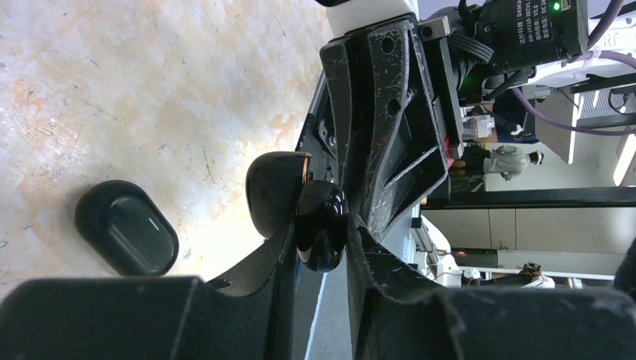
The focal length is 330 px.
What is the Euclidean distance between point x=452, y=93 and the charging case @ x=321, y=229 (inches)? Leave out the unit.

5.1

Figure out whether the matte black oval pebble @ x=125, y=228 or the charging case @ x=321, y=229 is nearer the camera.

charging case

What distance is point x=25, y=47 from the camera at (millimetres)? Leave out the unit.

160

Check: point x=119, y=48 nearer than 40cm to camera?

yes

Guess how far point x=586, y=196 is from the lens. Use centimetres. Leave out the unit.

379.3

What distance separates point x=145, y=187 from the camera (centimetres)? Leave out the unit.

21.2

